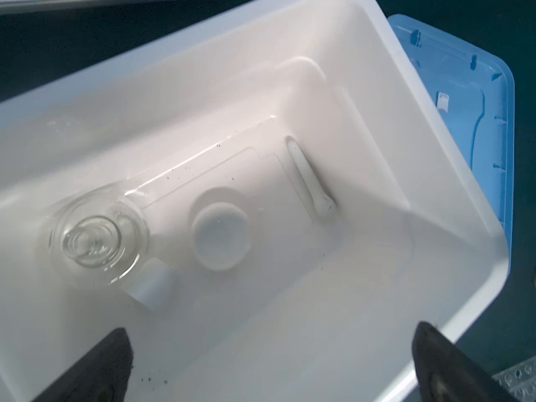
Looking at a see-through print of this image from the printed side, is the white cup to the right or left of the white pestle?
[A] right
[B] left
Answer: B
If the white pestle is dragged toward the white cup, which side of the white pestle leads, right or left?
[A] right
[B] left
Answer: B
